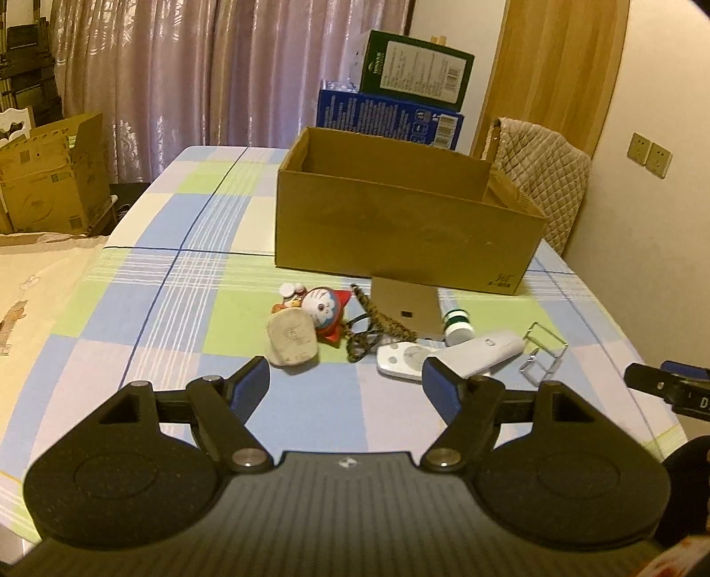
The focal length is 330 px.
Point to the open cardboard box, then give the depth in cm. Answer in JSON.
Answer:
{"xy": [399, 218], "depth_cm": 36.3}

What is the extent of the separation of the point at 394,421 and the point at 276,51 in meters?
1.568

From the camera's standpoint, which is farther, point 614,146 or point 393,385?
point 614,146

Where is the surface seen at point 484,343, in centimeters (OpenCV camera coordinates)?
(14.2, 6.3, 31.8)

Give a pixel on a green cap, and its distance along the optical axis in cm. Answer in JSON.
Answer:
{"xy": [458, 326], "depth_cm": 33.5}

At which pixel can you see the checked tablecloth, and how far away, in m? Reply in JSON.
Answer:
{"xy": [177, 284], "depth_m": 0.360}

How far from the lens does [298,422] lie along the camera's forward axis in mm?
254

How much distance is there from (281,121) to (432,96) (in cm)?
112.0

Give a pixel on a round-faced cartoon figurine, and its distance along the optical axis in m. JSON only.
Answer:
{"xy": [326, 308], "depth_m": 0.309}

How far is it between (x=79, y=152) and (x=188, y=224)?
79.6 centimetres

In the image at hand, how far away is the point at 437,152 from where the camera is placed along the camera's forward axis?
0.515 m

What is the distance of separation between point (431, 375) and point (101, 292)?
38.6cm

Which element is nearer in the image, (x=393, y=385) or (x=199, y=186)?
(x=393, y=385)

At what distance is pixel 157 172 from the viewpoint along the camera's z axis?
1.493 meters

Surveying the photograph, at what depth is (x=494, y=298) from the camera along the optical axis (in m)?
0.429

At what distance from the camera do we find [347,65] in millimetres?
1294

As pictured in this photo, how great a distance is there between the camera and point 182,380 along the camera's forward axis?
262 millimetres

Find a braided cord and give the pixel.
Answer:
(372, 326)

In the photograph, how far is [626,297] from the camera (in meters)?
0.762

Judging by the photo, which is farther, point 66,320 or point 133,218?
point 133,218

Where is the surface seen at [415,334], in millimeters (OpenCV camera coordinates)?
(73, 55, 346)

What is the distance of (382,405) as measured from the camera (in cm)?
27.9
